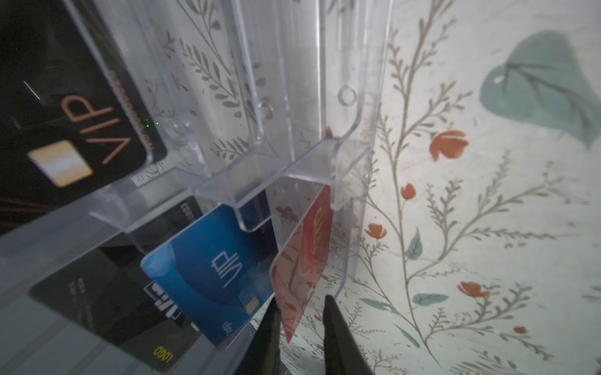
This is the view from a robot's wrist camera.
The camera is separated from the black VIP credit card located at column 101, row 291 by 7 centimeters.
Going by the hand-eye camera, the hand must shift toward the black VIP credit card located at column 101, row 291 up.
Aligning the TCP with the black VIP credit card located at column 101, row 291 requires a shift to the left.
